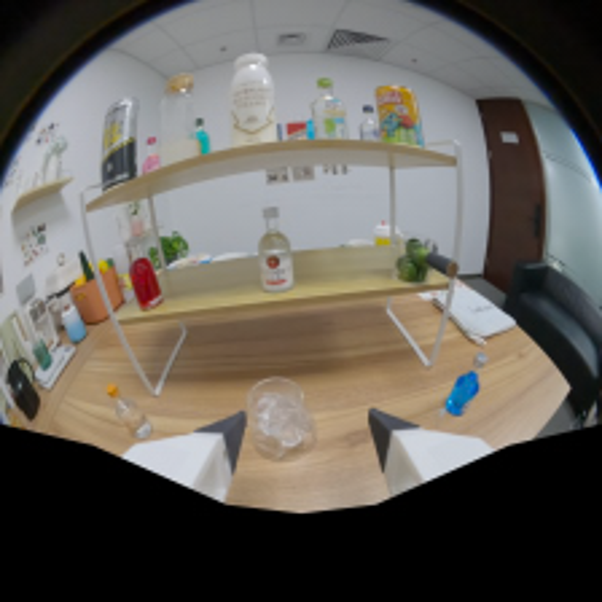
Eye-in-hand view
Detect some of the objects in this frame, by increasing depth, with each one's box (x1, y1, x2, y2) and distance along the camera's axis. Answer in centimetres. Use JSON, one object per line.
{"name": "clear bottle with green cap", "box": [312, 78, 349, 175], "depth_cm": 19.1}
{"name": "clear bottle with orange cap", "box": [108, 384, 153, 438], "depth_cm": 22.4}
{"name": "clear glass cup", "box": [247, 376, 317, 460], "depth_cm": 22.7}
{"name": "blue bottle", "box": [446, 352, 486, 417], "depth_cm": 23.5}
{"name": "red bottle", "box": [129, 245, 164, 312], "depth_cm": 25.3}
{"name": "clear glass liquor bottle", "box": [258, 207, 293, 293], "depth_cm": 25.6}
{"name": "two-tier wooden shelf", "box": [81, 140, 462, 395], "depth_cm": 32.5}

